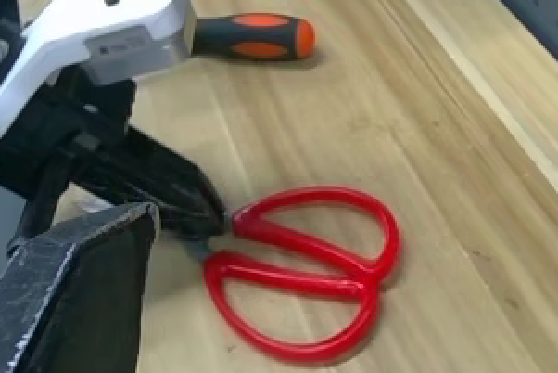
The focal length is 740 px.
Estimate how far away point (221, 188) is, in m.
0.358
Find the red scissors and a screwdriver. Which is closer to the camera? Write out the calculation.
Red scissors: pixel (360, 275), depth ≈ 31.2 cm
Screwdriver: pixel (241, 36), depth ≈ 41.8 cm
Depths: 31.2 < 41.8
Answer: red scissors
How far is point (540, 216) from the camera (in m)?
0.332
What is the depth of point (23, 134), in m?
0.284
